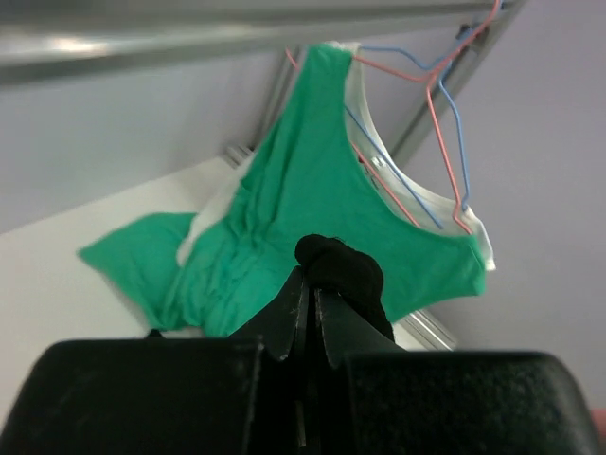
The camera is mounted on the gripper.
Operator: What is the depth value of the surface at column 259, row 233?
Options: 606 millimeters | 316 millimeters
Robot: 606 millimeters
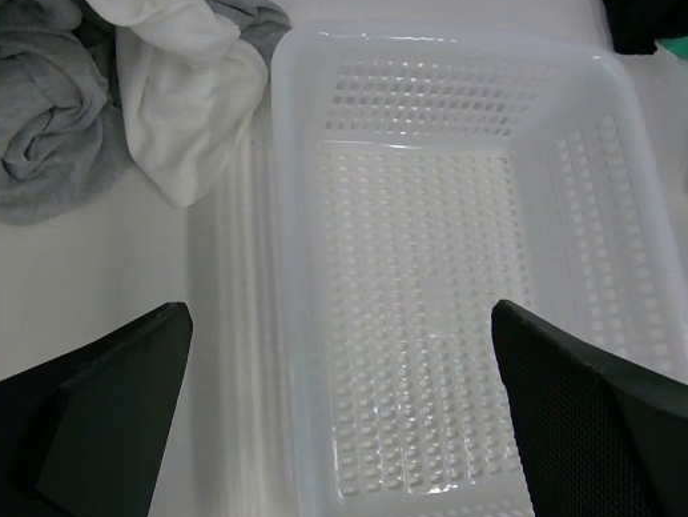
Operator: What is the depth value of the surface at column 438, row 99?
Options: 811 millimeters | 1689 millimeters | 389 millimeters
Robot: 389 millimeters
